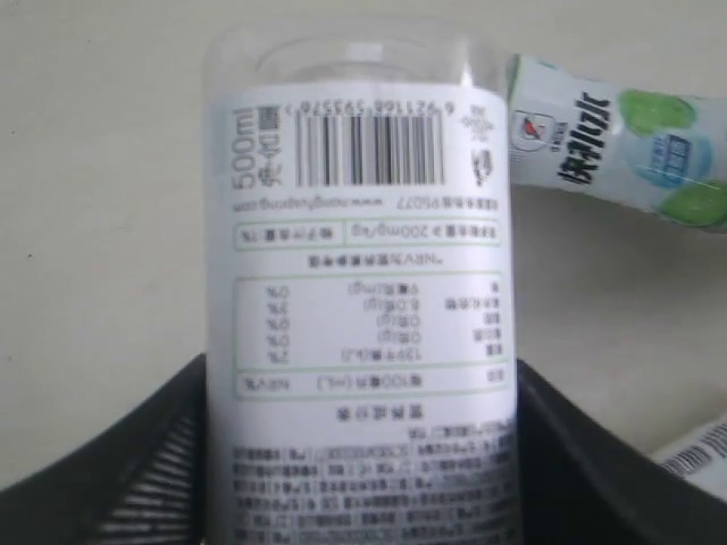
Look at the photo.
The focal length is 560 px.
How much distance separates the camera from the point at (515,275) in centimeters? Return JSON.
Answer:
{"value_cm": 33.0}
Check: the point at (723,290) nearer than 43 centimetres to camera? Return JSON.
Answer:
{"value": true}
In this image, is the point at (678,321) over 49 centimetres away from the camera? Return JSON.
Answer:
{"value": false}
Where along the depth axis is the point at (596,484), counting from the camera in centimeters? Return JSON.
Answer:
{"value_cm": 7.3}
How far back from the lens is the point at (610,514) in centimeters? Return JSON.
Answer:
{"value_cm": 6.7}
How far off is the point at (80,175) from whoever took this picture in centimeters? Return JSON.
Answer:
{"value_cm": 34.2}
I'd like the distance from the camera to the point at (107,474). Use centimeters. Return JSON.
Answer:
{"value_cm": 7.2}
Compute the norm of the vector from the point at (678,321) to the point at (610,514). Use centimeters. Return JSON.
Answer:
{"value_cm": 30.0}
